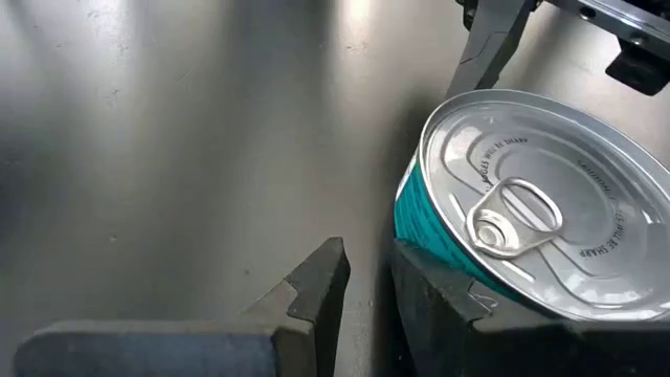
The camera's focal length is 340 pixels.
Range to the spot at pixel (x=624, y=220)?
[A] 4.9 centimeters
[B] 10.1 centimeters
[B]

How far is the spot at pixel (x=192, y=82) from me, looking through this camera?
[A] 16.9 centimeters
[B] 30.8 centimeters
[A]

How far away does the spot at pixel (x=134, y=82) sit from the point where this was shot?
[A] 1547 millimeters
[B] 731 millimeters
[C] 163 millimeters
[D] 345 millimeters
[C]

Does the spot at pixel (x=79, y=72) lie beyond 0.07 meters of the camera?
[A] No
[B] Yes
[B]

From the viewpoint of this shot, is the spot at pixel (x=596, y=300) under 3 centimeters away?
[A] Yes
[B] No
[B]

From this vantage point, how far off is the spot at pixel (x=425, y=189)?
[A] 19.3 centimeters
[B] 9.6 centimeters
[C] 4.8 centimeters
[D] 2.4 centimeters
[B]

